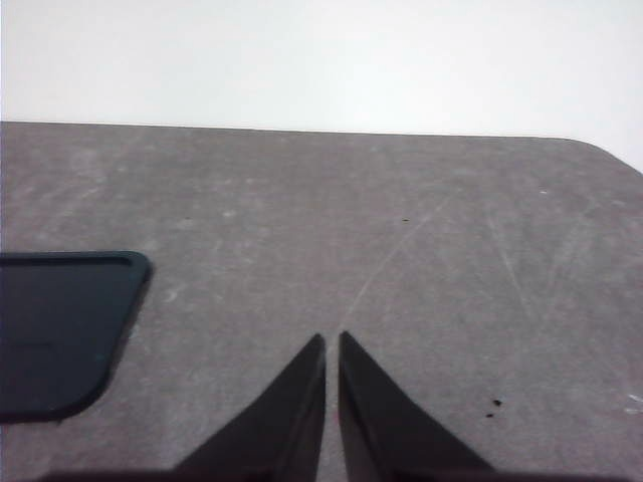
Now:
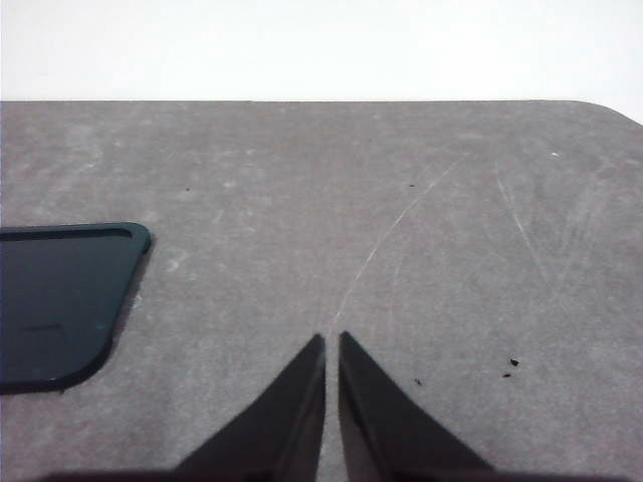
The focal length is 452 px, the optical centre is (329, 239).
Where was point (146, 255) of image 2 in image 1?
[145, 284]
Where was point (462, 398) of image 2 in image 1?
hidden
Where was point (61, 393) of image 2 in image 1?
[58, 424]
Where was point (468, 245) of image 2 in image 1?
[457, 282]
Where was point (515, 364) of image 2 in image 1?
[498, 404]
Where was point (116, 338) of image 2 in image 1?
[113, 369]
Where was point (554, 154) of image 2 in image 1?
[543, 192]
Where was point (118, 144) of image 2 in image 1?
[121, 169]
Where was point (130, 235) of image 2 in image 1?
[129, 264]
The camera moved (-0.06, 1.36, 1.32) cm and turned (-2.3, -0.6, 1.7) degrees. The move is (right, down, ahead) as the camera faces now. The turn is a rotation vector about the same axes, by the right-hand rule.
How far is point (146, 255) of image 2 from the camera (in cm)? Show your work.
Same point in image 1: (145, 284)
Lens distortion: small
Without the rotation = (145, 284) rotated by (2.3, 0.6, -1.7) degrees = (152, 271)
Parallax in y = 271 - 255 = 16 px
Pixels from centre = 271 - 239 = 32 px
Depth = (focal length * move down - pixels from centre * move ahead) / parallax = (452 * 1.36 - 32 * 1.32) / 16 = (614.72 - 42.24) / 16 = 572.48 / 16 = 35.8 cm
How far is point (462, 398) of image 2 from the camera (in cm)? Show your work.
Same point in image 1: hidden, so can't triangulate
Depth by eye: about 25.2 cm
